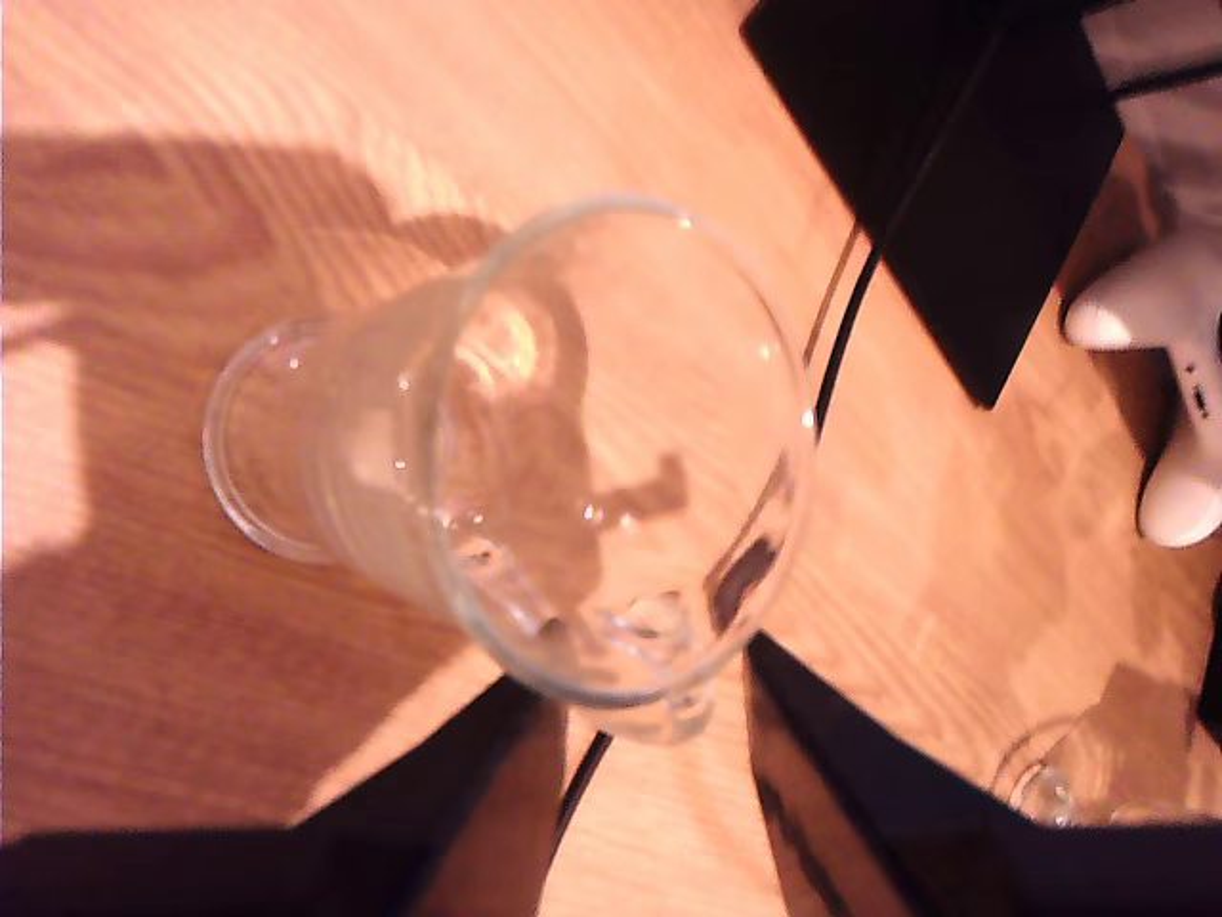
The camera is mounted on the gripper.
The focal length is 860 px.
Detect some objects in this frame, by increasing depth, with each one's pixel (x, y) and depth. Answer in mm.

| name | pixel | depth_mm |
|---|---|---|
| black cable | [963, 96] | 339 |
| black flat box | [1020, 123] | 367 |
| white game controller | [1167, 295] | 388 |
| black cable | [1167, 79] | 411 |
| clear drinking glass | [1074, 776] | 421 |

